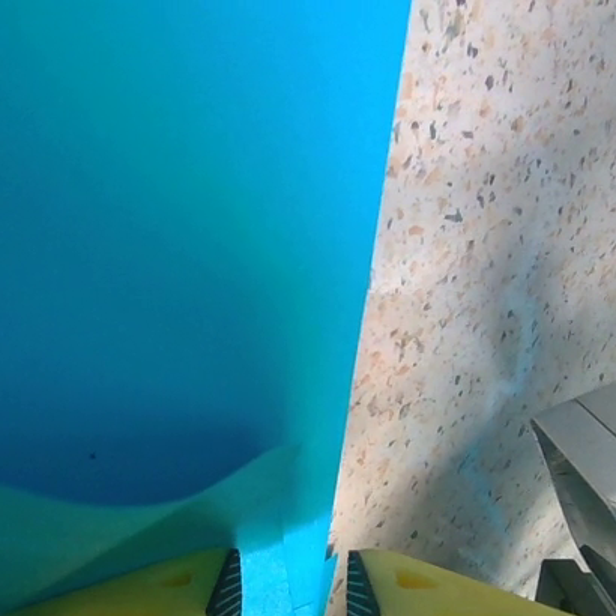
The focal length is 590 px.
- Up/down (gripper camera) from the tool axis to the teal paper at (90, 217): up
- left or right from the jaws to the teal paper at (90, 217): left
